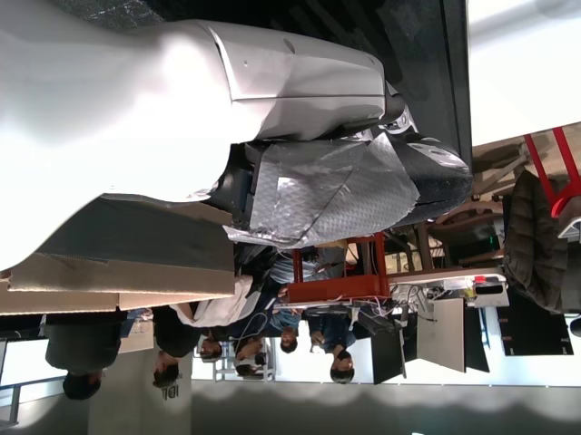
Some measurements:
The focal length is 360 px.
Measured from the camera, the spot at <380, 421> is 501.6 cm away.
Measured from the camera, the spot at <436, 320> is 193.6 cm away.
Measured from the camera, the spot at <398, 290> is 191.3 cm away.
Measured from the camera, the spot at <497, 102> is 24.8 cm away.
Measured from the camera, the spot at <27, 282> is 26.9 cm away.
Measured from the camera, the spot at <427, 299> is 200.7 cm away.
